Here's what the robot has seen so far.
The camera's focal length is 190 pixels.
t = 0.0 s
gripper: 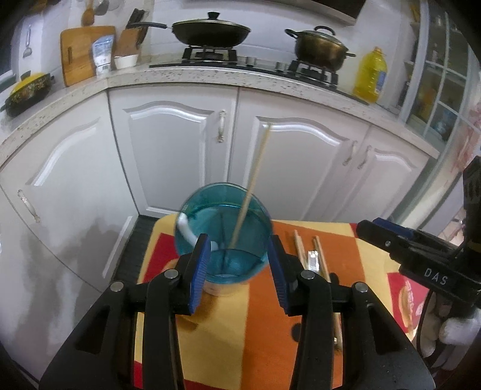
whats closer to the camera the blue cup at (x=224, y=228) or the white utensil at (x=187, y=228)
The white utensil sits closer.

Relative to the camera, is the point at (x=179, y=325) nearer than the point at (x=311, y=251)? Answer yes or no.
Yes

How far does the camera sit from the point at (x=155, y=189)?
I'd say 75.5 centimetres.

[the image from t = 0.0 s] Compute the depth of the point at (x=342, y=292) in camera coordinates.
Estimated at 6.8 centimetres.

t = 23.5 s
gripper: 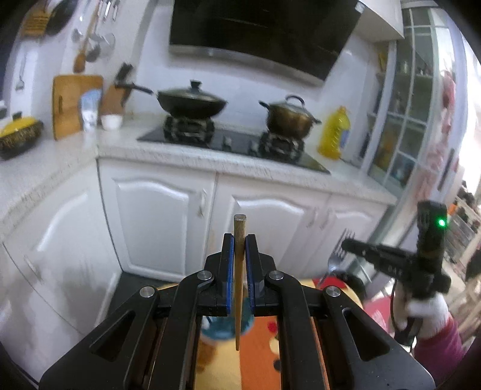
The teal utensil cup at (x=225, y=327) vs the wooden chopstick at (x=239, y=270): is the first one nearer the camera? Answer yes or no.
No

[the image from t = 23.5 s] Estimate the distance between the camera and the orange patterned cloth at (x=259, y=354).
Roughly 29.7 centimetres from the viewpoint.

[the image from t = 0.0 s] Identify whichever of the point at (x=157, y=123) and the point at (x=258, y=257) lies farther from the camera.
The point at (x=157, y=123).

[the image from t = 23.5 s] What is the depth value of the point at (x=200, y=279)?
The point at (x=200, y=279) sits about 7.7 centimetres away.

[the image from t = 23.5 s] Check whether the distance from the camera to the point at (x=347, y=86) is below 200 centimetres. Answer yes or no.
Yes

